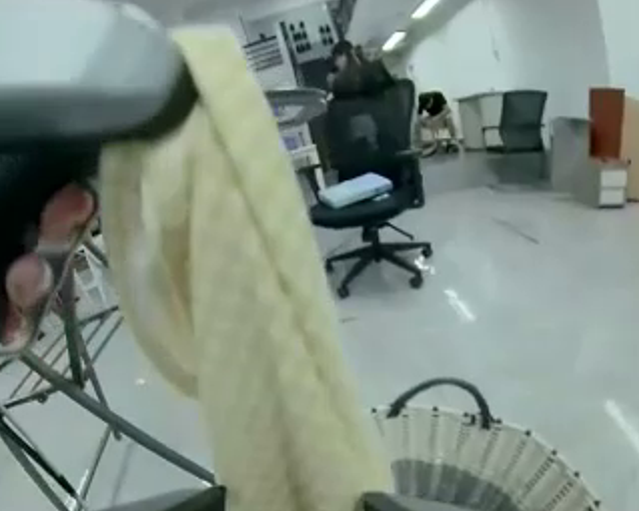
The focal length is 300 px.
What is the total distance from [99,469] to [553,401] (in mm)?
1623

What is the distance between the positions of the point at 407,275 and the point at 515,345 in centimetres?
76.3

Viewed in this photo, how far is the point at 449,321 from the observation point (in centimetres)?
121.3

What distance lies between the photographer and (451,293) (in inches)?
55.86

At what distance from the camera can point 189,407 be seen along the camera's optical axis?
3.524ft

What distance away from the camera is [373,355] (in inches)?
44.17

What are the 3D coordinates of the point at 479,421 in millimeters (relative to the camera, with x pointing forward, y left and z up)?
(332, -218, -206)

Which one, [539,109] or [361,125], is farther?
[539,109]

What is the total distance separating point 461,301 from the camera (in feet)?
4.391

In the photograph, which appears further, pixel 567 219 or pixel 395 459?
pixel 567 219

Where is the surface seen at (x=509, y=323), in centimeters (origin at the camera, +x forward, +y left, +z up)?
(111.5, -78.5, -23.9)

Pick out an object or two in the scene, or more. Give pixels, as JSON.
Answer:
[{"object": "garment", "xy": [257, 369]}]

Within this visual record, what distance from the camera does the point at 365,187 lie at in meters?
1.583

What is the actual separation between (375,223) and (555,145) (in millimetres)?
2500

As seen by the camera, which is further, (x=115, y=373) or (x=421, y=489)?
(x=115, y=373)

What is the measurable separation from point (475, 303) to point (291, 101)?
4.086 ft

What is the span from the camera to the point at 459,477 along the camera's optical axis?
1.224 ft

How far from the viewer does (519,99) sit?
2.588 m
